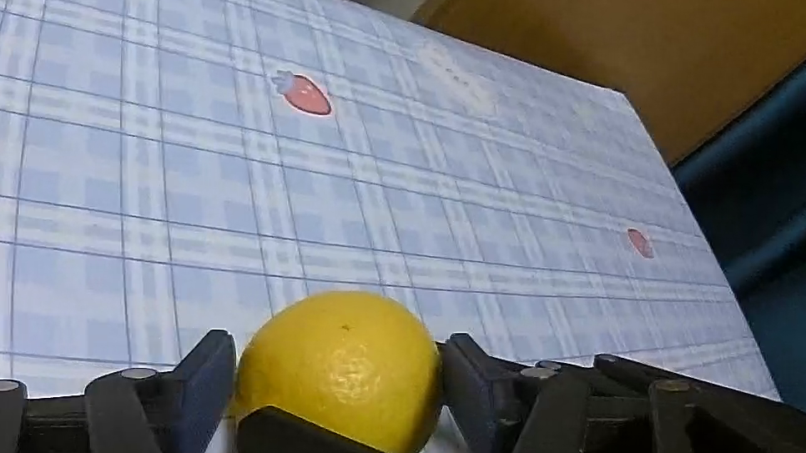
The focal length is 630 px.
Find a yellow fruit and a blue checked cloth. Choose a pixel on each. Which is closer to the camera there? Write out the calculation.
Yellow fruit: at (349, 362), depth ≈ 13.4 cm
Blue checked cloth: at (127, 94), depth ≈ 21.4 cm
Comparison: 13.4 < 21.4
Closer to the camera: yellow fruit
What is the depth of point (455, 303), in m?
0.249
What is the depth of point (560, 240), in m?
0.325
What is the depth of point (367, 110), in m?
0.292
